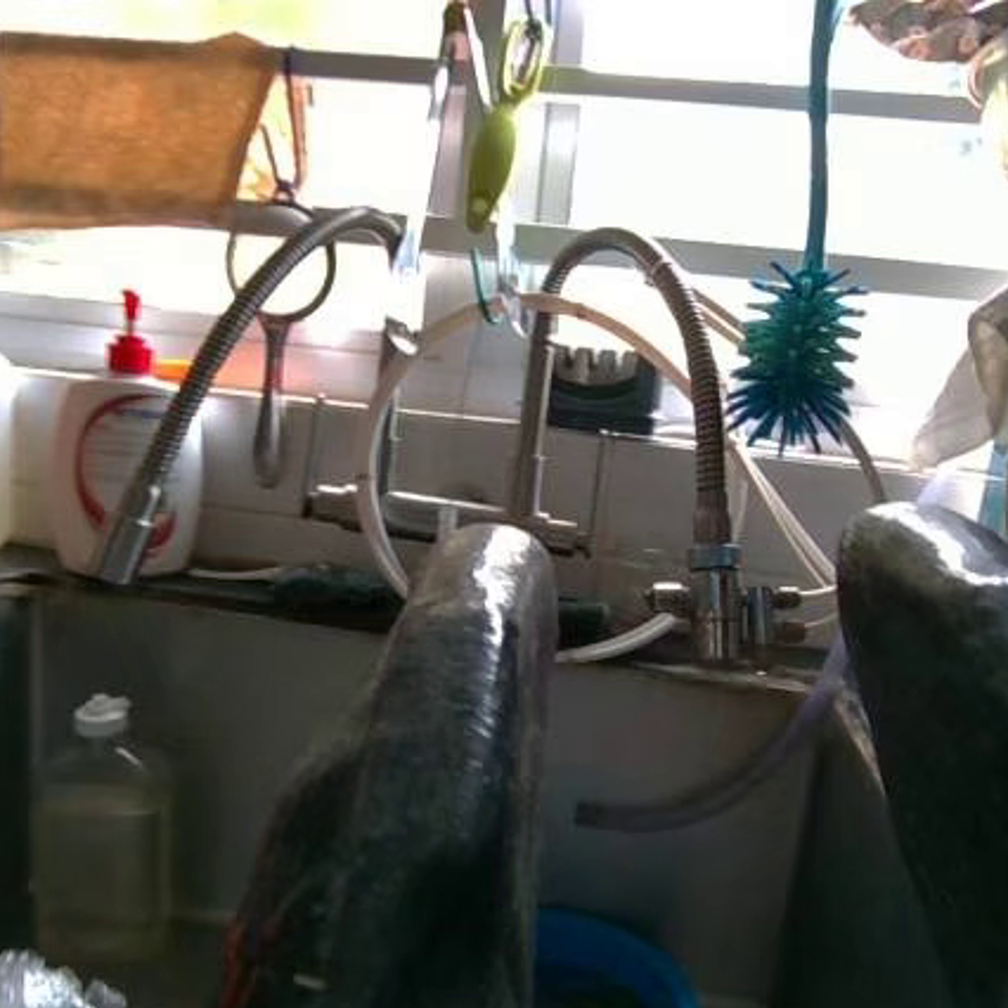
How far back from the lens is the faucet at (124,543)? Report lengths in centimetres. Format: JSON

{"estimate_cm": 44.6}

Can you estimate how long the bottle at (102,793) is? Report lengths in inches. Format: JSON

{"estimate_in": 6.5}

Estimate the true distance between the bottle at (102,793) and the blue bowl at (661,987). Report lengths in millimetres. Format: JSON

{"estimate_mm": 347}

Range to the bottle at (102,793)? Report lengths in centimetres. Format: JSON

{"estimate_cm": 56.5}

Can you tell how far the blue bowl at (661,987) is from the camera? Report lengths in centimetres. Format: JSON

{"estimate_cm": 54.0}

